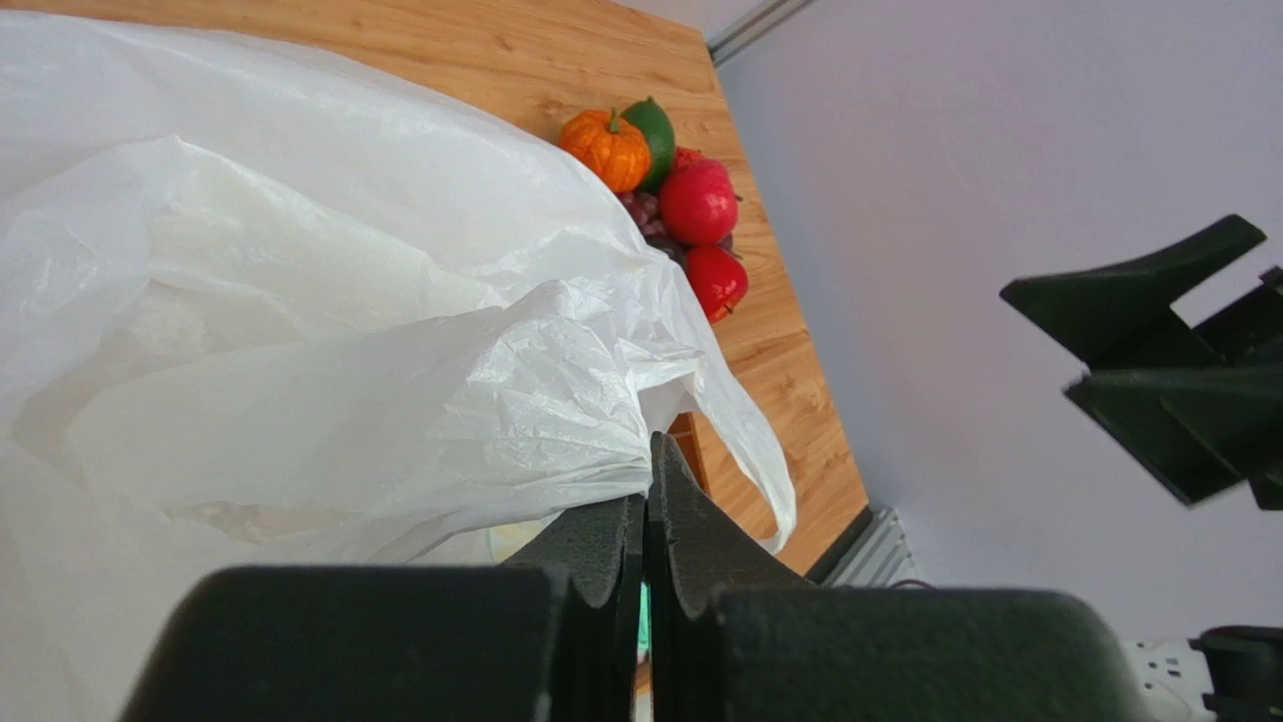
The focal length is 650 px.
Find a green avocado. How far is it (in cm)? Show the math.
Location: (644, 113)
Endpoints: (642, 102), (662, 183)
Apparent span = sqrt((662 - 642)^2 + (183 - 102)^2) = 83 px
Actual span ≈ 7.8 cm
Depth = focal length * actual span / apparent span = 650 * 7.8 / 83 = 61.1 cm
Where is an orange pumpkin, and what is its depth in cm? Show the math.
Location: (603, 138)
Endpoints: (574, 117), (644, 176)
Apparent span = sqrt((644 - 574)^2 + (176 - 117)^2) = 92 px
Actual span ≈ 7.7 cm
Depth = focal length * actual span / apparent span = 650 * 7.7 / 92 = 54.4 cm
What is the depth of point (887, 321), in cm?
88.9
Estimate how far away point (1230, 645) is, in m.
0.533
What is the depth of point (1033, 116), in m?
0.743
